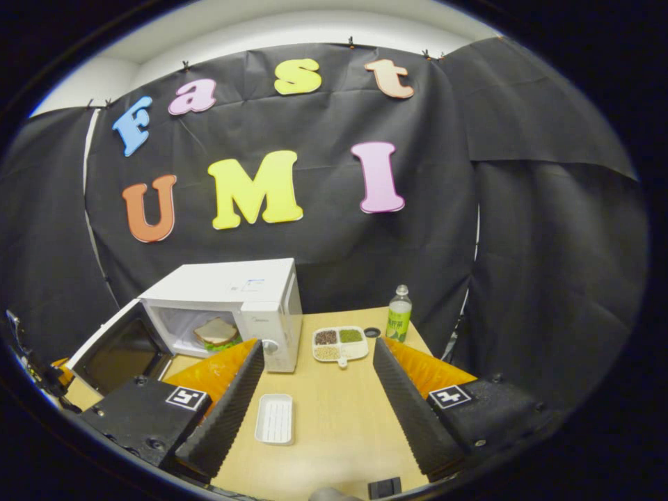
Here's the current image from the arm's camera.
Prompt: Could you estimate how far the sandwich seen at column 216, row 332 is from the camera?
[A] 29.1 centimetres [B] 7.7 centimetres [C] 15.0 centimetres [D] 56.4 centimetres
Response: D

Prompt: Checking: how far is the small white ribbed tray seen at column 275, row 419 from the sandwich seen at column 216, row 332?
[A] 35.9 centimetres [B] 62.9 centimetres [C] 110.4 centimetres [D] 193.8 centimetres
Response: A

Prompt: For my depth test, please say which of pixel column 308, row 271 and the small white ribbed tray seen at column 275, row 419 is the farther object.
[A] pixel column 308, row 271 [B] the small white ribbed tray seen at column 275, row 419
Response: A

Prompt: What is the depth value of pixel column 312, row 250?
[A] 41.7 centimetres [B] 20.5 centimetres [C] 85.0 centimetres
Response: C

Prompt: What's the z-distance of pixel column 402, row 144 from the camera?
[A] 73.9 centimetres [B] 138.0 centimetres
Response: A

